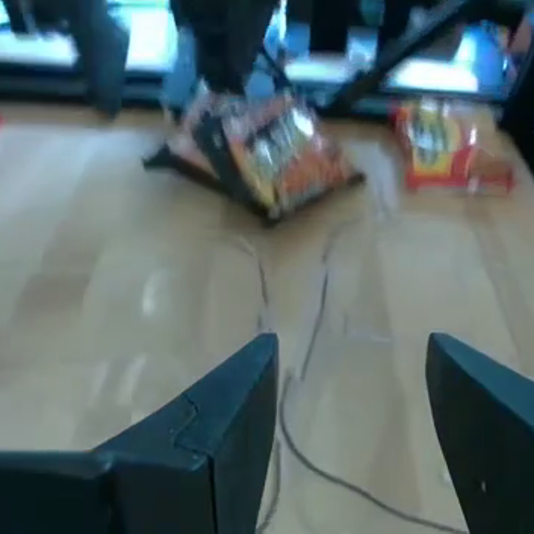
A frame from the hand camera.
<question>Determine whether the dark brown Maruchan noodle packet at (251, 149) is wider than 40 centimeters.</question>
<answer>Nope.</answer>
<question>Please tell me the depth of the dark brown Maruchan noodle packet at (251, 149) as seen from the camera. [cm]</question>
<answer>42.4</answer>
